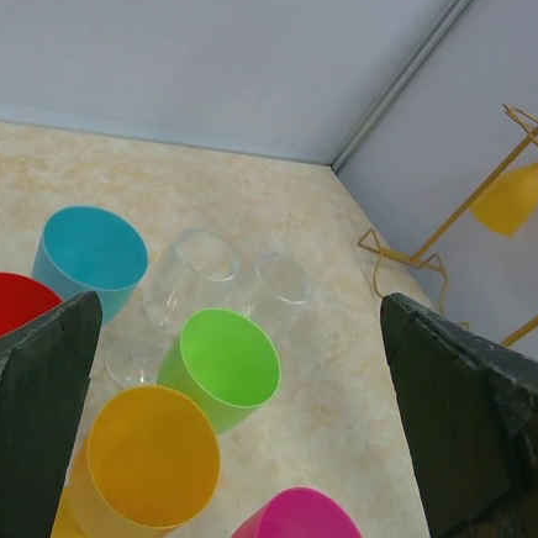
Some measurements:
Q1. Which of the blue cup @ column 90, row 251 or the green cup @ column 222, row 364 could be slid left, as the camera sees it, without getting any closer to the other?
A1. The blue cup

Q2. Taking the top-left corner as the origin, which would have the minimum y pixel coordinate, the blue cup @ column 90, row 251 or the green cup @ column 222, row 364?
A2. The blue cup

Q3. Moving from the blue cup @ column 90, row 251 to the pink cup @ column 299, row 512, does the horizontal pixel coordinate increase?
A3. Yes

